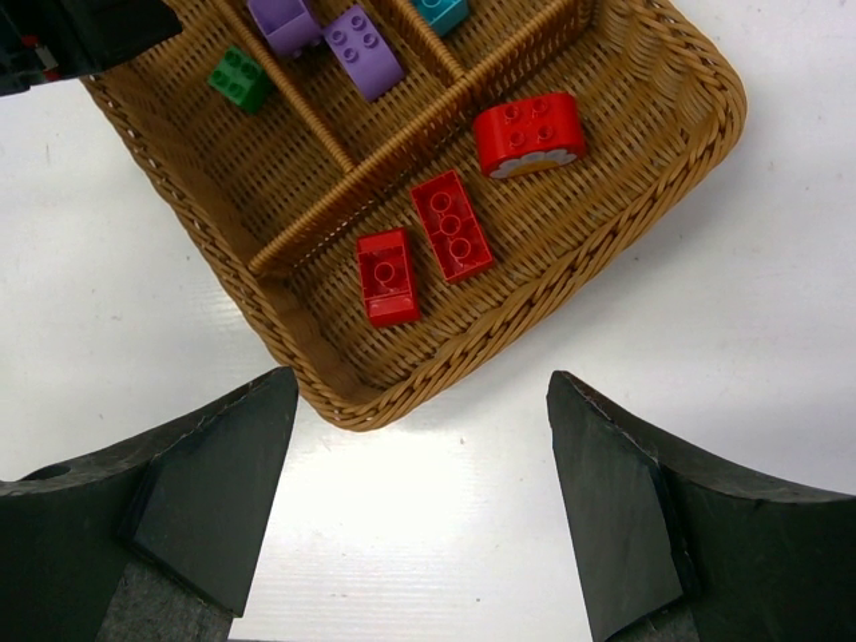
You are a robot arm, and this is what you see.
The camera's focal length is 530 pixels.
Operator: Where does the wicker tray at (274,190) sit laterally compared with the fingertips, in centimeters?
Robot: Left 11.3 cm.
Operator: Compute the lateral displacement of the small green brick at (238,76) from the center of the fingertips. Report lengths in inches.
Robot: Left 5.3 in.
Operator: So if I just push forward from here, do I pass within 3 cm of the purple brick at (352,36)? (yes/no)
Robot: No.
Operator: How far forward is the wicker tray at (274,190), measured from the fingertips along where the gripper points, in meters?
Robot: 0.226 m.
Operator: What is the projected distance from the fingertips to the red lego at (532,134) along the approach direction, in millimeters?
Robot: 193 mm.
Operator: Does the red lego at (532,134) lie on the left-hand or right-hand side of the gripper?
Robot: Right.
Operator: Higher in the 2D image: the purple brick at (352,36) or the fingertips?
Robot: The purple brick at (352,36).
